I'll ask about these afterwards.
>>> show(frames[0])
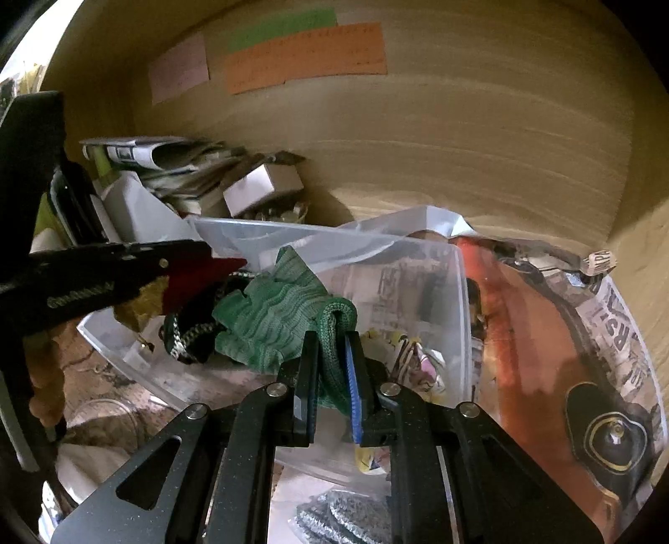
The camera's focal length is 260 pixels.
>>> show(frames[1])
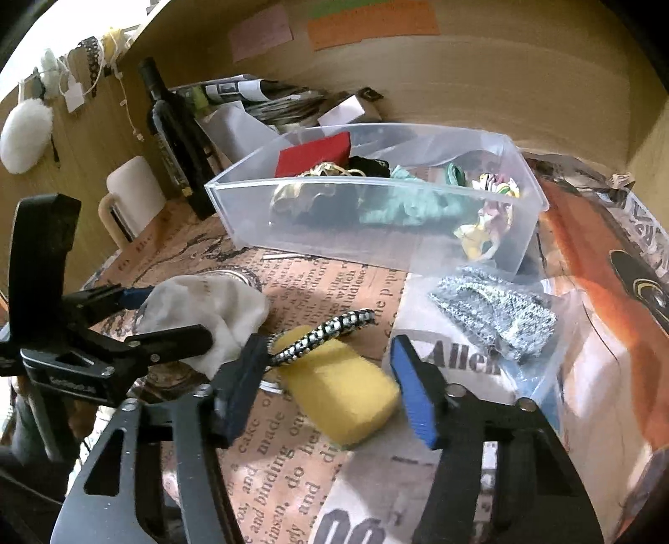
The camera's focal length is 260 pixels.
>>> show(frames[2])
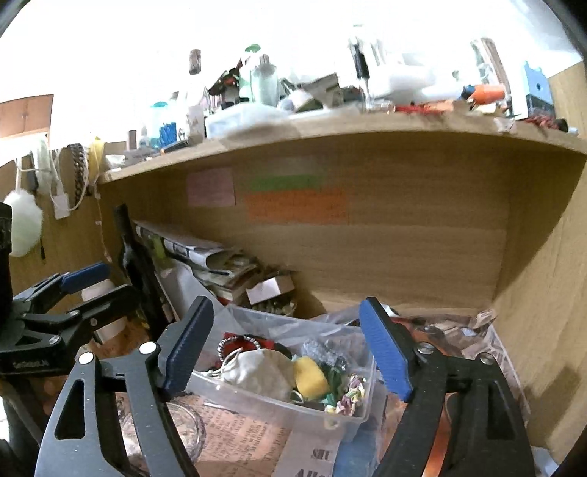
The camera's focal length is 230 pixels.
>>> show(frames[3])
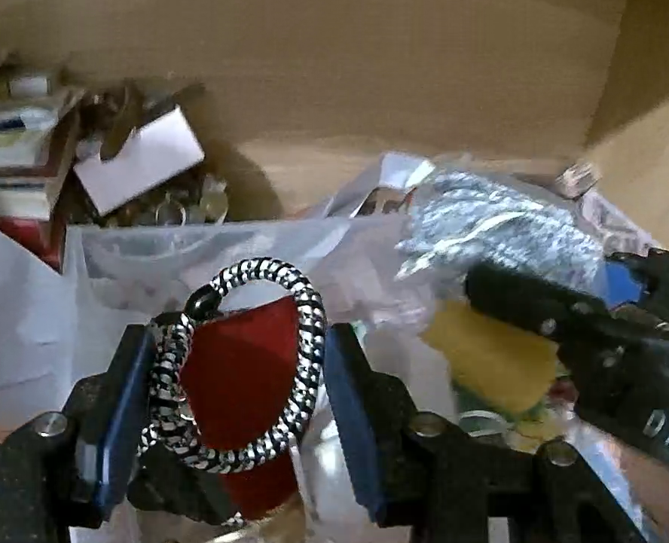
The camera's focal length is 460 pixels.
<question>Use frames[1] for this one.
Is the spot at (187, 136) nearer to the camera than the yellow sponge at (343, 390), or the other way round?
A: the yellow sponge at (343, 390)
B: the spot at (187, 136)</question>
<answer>A</answer>
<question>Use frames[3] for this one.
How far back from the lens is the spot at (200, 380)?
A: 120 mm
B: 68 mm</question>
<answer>A</answer>
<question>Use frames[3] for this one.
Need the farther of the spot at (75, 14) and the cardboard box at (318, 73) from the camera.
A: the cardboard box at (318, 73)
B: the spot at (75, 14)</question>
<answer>A</answer>
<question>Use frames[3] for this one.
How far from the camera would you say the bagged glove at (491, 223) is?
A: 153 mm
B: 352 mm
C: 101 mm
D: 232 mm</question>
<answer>A</answer>
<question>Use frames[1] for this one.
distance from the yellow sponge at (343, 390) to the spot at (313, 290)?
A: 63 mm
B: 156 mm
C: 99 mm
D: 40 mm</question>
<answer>C</answer>
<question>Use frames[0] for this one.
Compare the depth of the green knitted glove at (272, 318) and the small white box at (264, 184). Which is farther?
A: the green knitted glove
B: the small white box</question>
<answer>B</answer>
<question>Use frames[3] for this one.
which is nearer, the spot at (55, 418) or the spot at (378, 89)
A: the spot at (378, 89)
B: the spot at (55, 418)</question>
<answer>B</answer>
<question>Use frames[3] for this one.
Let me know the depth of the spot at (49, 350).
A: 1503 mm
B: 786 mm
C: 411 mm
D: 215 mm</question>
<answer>D</answer>
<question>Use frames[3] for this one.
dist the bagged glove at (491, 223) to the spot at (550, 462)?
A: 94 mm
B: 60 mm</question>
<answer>A</answer>
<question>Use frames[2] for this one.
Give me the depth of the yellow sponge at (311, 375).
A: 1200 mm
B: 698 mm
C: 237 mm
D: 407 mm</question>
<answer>C</answer>
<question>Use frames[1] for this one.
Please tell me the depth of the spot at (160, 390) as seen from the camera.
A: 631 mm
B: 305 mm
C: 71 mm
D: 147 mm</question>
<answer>D</answer>
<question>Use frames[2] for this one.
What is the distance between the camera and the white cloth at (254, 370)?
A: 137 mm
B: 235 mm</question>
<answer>B</answer>
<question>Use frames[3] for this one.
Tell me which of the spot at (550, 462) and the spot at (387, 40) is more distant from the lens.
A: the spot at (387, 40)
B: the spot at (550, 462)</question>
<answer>A</answer>
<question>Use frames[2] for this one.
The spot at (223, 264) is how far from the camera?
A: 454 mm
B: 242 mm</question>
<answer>A</answer>
